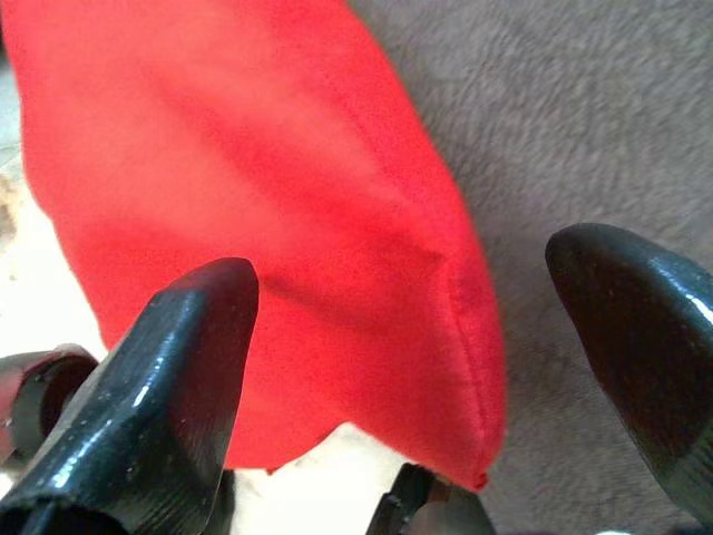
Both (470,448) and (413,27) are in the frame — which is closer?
(470,448)

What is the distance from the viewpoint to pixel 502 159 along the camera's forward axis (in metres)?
0.113

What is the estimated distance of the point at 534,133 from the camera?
0.111 meters

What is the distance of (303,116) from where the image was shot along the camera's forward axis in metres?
0.099

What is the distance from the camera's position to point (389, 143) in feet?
0.314

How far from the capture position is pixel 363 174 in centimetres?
9.4

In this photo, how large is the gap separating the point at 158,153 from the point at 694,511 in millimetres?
142

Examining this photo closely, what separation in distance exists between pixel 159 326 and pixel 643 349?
0.075 m

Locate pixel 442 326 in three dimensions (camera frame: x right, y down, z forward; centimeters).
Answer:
(1.7, 1.2, 9.0)

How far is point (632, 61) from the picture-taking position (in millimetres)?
103

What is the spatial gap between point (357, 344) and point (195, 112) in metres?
0.075

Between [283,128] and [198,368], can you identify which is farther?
[283,128]

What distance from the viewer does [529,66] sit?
111 mm

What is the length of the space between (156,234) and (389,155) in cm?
7.9

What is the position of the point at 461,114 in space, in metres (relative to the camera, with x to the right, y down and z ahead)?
(0.027, -0.040, 0.117)

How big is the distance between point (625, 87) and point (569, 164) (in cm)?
2.1

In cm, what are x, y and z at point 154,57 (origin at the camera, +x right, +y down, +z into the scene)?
(-5.8, -6.0, 12.7)

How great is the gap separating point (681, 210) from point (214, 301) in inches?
4.04

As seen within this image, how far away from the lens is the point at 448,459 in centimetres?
9.9

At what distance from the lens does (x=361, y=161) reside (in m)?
0.094

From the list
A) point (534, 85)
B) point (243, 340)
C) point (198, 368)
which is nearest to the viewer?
point (198, 368)

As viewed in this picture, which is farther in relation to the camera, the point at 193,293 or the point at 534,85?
the point at 534,85

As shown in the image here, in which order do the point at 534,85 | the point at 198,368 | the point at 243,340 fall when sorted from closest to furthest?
the point at 198,368 → the point at 243,340 → the point at 534,85
